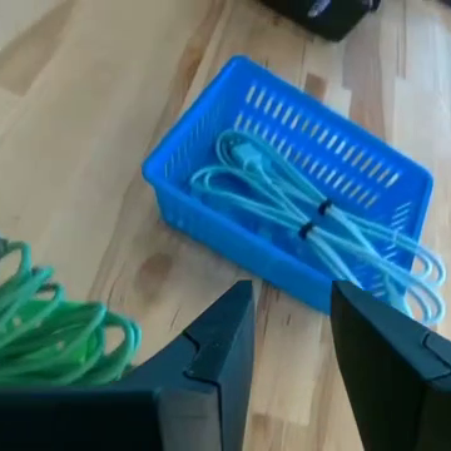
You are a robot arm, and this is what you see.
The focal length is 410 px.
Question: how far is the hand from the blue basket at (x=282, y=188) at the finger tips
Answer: Around 16.5 cm.

